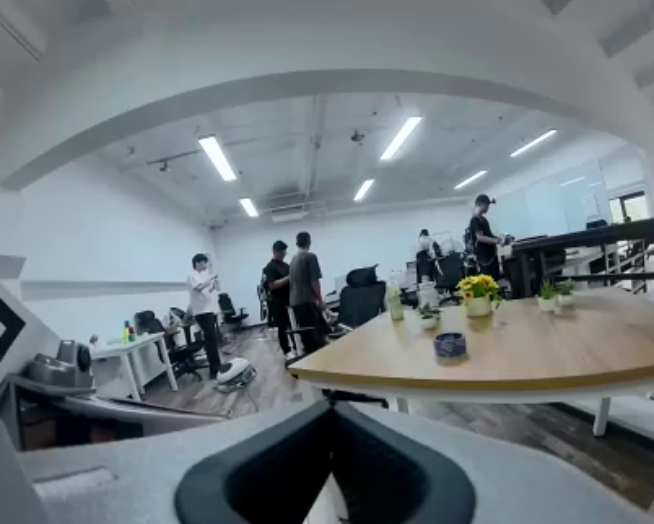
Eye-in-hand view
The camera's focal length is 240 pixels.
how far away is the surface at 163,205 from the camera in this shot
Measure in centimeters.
421.4 centimeters.

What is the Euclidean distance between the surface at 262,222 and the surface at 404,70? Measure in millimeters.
4918 millimeters.

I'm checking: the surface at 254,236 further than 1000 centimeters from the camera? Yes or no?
No.

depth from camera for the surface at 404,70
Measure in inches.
50.6 inches.

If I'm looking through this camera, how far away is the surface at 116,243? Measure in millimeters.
2784 millimeters.

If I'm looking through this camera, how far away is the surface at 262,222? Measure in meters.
5.784 meters.

